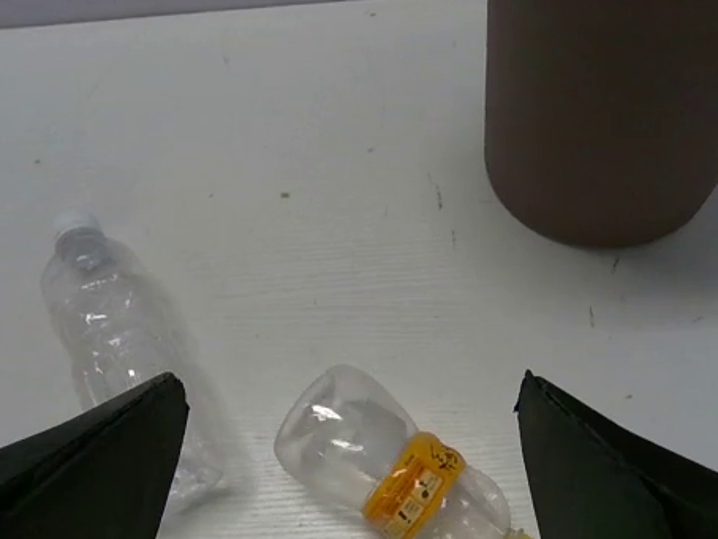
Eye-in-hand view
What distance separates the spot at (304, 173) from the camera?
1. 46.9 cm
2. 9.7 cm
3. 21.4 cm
1. 46.9 cm

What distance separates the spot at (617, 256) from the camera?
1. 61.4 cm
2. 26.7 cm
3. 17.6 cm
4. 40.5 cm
4. 40.5 cm

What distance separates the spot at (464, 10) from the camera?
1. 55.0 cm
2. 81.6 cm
1. 55.0 cm

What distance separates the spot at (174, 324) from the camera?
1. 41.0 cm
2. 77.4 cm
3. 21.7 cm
1. 41.0 cm

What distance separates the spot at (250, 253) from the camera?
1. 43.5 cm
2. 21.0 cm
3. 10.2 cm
1. 43.5 cm

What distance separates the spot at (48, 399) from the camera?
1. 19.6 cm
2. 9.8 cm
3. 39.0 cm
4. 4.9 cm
3. 39.0 cm

